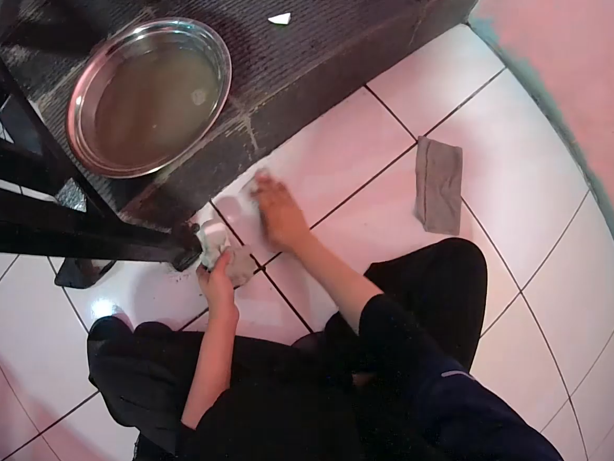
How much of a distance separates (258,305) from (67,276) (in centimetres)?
41.1

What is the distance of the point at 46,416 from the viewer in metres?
0.504

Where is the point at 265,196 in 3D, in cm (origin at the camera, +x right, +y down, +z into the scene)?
(-7.2, -6.1, 56.6)

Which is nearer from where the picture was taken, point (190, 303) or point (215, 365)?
point (215, 365)

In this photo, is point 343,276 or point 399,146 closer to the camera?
point 343,276

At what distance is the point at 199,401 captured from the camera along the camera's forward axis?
391 mm

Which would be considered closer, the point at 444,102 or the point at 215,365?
the point at 215,365

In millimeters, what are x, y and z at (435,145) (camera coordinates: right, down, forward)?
(266, -173, 614)

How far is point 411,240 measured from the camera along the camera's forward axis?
59.1 cm

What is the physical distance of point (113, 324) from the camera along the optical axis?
0.553 metres

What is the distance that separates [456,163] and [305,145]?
314 mm

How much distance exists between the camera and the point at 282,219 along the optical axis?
534 millimetres

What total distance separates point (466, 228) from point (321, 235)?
0.297 m

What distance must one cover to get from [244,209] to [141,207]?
0.680 feet

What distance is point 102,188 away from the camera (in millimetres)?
390

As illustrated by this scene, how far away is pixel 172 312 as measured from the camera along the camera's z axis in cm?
57.2

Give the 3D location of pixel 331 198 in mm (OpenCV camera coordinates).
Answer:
(46, -59, 593)

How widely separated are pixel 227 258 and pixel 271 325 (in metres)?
0.157

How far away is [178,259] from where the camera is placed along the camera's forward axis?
566mm

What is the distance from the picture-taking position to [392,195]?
603 millimetres

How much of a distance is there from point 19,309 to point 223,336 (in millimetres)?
570
